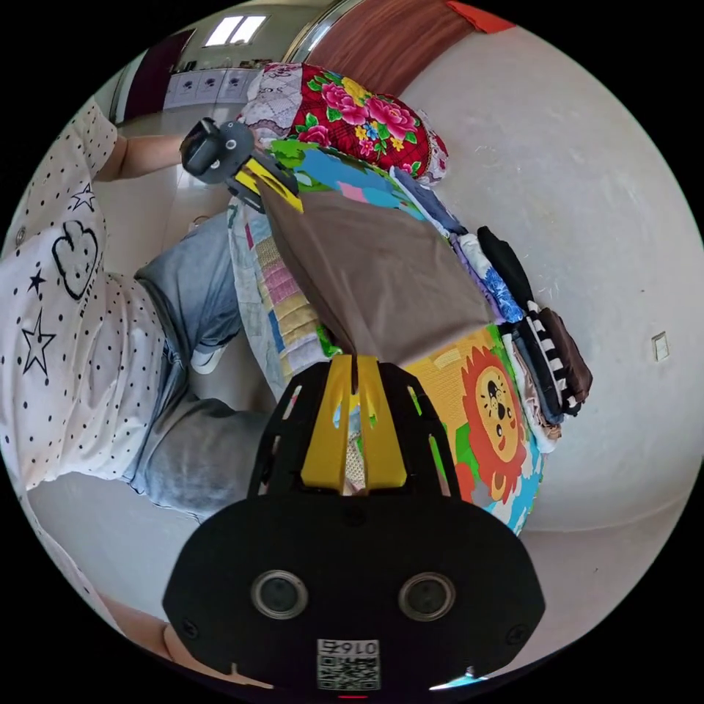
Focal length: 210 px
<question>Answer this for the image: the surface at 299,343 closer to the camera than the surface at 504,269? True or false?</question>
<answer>True.</answer>
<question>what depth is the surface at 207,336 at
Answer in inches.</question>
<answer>24.5 inches.</answer>
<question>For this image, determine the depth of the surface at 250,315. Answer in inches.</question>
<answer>17.2 inches.</answer>
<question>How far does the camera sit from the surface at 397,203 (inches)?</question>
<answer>25.5 inches.</answer>
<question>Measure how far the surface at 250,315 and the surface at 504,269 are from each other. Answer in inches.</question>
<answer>34.3 inches.</answer>
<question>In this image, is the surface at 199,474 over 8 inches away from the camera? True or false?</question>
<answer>True.</answer>
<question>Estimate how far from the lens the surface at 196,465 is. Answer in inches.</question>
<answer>10.5 inches.</answer>
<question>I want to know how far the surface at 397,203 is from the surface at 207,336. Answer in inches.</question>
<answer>33.5 inches.</answer>
